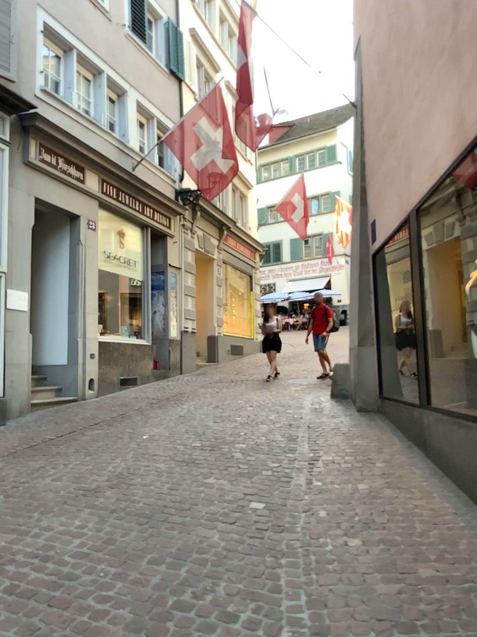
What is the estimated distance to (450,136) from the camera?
393 cm

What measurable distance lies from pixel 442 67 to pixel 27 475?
4.44 m

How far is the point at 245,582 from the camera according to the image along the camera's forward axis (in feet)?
8.52

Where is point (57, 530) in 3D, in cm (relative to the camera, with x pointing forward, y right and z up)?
(312, -107, -129)

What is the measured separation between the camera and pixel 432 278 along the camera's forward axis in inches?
185

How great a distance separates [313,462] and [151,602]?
2370 mm

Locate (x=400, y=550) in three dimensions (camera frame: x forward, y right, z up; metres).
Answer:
(2.91, 0.90, -1.32)

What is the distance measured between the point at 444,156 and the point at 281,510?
2839 millimetres

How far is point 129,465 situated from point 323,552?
81.3 inches

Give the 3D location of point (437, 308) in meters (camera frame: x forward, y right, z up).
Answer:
(4.70, 1.78, 0.03)

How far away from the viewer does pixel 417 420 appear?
484cm

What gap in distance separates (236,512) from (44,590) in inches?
52.7

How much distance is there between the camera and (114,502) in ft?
11.7

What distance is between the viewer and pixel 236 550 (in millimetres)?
2930

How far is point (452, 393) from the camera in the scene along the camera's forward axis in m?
4.37

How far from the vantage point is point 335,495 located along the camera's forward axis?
3758 mm

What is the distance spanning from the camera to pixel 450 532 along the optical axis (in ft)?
10.2
